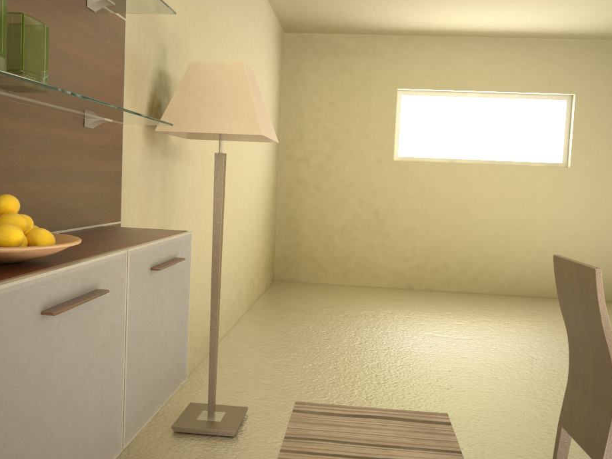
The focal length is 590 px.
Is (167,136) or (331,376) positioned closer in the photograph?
(167,136)

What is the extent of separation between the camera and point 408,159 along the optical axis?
7.08 meters

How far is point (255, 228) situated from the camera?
5.73 meters

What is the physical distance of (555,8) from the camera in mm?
5599

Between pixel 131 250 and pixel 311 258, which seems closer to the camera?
pixel 131 250

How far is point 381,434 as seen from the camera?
116 inches

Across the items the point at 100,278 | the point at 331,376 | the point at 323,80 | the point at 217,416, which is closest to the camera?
the point at 100,278

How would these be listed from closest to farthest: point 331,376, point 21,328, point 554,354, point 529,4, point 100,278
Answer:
point 21,328, point 100,278, point 331,376, point 554,354, point 529,4

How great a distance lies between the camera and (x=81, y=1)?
1.98 m

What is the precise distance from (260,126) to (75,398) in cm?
157

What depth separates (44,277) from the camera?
1.19 meters

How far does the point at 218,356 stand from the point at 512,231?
4214 millimetres

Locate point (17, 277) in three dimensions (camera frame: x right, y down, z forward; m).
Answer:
(-0.55, 0.09, 1.13)

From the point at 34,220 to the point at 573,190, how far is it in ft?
21.0

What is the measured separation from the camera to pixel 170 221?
3166 mm

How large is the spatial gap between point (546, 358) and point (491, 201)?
9.32 feet

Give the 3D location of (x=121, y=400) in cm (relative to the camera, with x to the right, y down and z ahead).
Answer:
(-51, 47, 163)

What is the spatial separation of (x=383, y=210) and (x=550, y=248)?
199 cm

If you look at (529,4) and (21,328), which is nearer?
(21,328)

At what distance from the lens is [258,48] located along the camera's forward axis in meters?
5.40

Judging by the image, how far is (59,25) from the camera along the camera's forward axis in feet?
6.05

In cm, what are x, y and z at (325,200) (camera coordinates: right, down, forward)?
(23, -35, 711)

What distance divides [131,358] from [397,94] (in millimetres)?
5911
